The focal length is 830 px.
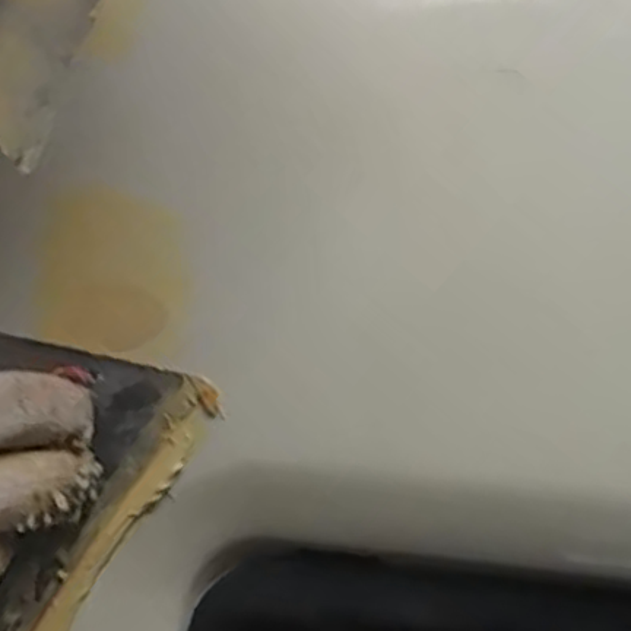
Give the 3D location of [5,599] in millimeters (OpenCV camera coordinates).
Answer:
(-93, 83, 266)

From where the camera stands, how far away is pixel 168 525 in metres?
0.276

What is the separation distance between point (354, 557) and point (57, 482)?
10.3 centimetres

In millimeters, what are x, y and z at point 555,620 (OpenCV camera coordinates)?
(77, 96, 284)

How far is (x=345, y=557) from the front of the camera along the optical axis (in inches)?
11.49

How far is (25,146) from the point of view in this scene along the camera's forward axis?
0.616 ft

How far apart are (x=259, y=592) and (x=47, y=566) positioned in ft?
0.226

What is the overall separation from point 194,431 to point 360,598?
3.13 inches

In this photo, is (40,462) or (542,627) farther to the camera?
(542,627)

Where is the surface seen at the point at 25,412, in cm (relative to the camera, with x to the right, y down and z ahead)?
(-8.0, 2.5, 23.7)

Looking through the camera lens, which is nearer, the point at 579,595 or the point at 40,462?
the point at 40,462

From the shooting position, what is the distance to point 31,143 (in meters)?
0.188

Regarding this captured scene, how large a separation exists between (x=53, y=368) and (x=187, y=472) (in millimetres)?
55

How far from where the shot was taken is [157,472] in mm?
271

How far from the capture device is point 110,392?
263 millimetres

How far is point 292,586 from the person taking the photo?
11.52 inches

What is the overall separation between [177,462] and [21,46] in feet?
0.453

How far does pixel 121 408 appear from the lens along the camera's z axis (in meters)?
0.265

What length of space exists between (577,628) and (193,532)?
12.7 cm

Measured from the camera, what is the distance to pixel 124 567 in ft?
0.902
